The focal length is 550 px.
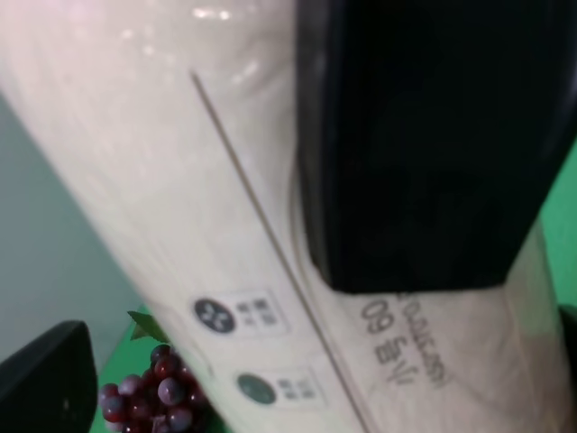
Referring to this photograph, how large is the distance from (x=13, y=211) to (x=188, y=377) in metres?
0.190

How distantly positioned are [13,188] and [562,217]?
1.333 ft

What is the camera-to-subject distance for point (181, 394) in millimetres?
395

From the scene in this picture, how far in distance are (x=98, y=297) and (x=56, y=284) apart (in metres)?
0.043

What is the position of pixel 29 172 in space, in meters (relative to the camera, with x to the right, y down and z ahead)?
(-0.210, -0.038, 0.439)

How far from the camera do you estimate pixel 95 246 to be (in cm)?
50.0

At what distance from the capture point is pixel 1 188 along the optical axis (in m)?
0.420

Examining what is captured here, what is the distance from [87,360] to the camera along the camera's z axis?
106 millimetres

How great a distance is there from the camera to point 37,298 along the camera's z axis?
0.461 metres

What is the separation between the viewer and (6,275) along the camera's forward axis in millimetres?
438

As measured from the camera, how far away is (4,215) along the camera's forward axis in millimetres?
427

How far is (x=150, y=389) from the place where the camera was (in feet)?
1.364

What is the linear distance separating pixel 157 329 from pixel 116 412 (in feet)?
0.215

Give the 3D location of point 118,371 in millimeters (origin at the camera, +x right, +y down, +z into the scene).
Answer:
(-155, 134, 488)

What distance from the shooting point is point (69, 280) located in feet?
1.581

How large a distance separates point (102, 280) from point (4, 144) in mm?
147

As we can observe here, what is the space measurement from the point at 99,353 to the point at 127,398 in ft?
0.339

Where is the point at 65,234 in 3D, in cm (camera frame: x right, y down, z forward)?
(-19.6, 1.3, 47.4)
